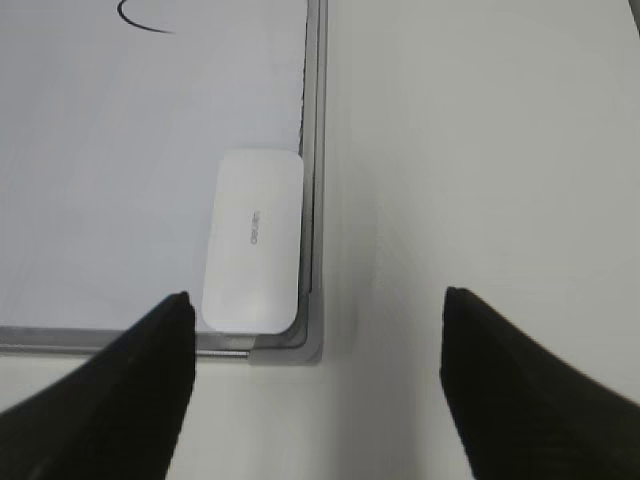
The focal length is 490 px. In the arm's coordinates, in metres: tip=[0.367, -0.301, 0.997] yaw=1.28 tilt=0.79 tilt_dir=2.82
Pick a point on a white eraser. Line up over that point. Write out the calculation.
White eraser: at (250, 299)
Spot straight below the gripper: (304, 376)
Error right in the picture ≈ -0.035 m
Error up in the picture ≈ 0.046 m
Picture right, in the arm's axes = (cos(yaw), sin(yaw)) = (cos(1.28), sin(1.28)) = (0.287, 0.958)
Picture up, in the arm's axes = (-sin(yaw), cos(yaw)) = (-0.958, 0.287)
Move = error right × picture right + error up × picture up = -0.035 × (0.287, 0.958) + 0.046 × (-0.958, 0.287) = (-0.054, -0.020) m
New position = tip + move = (0.367, -0.301) + (-0.054, -0.020) = (0.313, -0.321) m
Distance to move = √((-0.054)² + (-0.020)²) = 0.058 m
Lined up already (within 0.02 m)? 0.058 ≥ 0.02, so no
